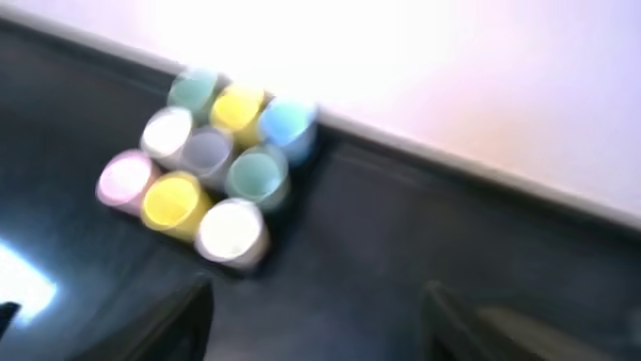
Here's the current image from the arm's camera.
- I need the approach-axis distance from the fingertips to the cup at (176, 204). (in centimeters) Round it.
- About 30 cm
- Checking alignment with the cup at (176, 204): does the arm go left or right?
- Left
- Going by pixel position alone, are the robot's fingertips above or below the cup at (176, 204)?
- Below
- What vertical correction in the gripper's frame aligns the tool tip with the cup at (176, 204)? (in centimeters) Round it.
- Down 16 cm
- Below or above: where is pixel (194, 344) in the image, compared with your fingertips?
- Below
